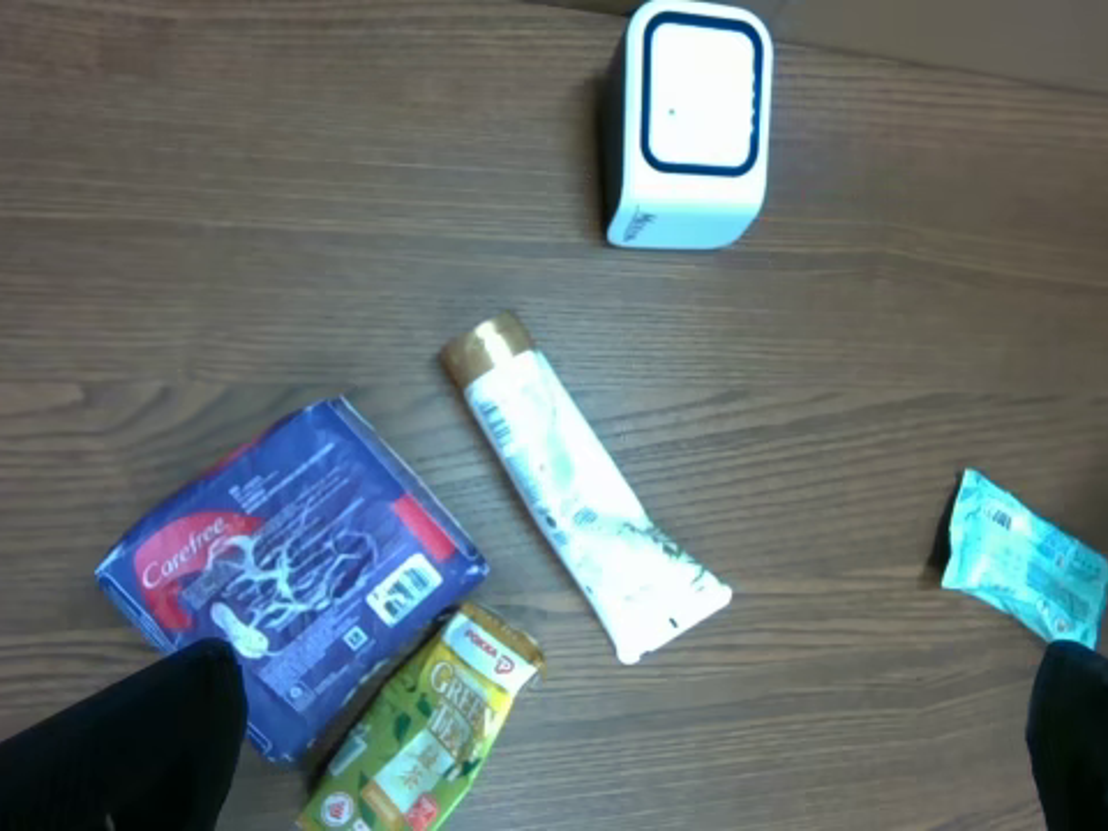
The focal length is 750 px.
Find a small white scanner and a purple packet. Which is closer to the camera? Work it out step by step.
Small white scanner: pixel (684, 107), depth: about 42.0 cm
Purple packet: pixel (305, 555), depth: about 34.8 cm
Depths: 34.8 < 42.0
Closer to the camera: purple packet
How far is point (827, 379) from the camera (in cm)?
51.0
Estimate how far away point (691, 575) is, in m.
0.422
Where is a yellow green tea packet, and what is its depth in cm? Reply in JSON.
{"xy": [418, 746], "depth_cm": 36.4}
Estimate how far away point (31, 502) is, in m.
0.369
